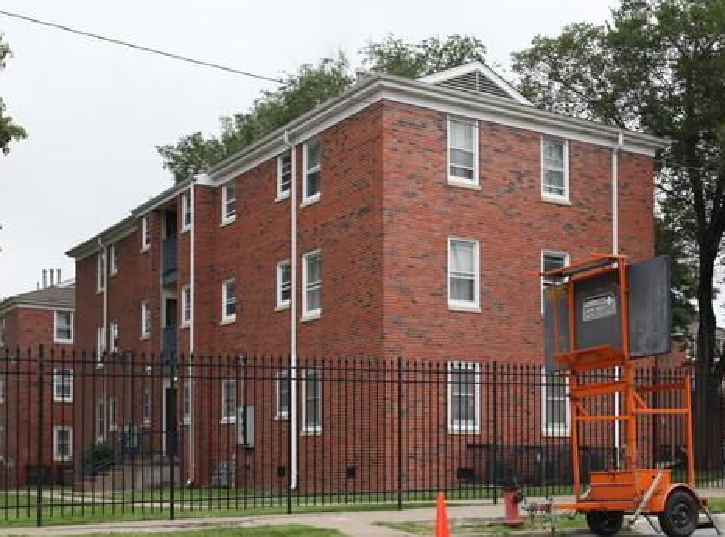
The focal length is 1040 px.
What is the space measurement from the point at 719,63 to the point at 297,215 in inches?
541

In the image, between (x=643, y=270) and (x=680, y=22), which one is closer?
(x=643, y=270)

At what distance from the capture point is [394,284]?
24330 millimetres

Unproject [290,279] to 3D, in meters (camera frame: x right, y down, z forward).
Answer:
(-1.99, 0.30, 28.57)

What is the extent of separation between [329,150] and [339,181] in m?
1.13

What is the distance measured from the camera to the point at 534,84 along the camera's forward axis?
37941 mm

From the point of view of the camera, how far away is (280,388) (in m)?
27.7

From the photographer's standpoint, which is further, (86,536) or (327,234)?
(327,234)

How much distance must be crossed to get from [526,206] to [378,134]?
15.4ft

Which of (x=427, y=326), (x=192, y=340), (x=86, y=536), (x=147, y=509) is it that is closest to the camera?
(x=86, y=536)

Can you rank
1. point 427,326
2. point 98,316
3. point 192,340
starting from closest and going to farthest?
point 427,326 → point 192,340 → point 98,316

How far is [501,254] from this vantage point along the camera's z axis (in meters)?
26.4

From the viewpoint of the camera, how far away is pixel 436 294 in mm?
25066

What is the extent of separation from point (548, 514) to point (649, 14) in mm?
24399

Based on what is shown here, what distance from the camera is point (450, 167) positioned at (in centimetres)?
2610

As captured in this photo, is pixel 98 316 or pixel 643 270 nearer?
pixel 643 270

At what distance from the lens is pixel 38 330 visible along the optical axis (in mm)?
48853

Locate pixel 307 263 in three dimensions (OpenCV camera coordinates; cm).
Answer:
(-148, -12, 2781)

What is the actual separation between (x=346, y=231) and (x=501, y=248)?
3993 mm

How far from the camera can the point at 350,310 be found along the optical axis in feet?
83.5

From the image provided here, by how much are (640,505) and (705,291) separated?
2385cm

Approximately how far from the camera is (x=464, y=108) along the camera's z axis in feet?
85.9

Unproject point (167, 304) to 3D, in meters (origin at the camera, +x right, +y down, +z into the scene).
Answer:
(-6.88, 1.26, 36.45)
